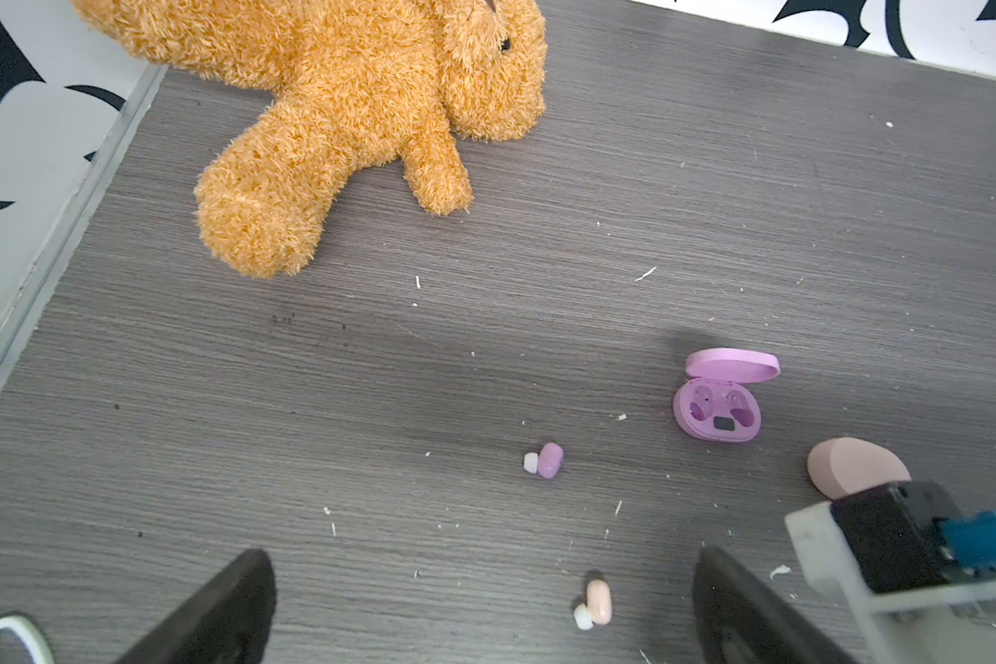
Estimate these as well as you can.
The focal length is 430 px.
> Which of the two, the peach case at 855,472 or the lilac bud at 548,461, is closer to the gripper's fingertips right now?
The lilac bud
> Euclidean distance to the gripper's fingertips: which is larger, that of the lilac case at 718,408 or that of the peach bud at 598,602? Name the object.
The lilac case
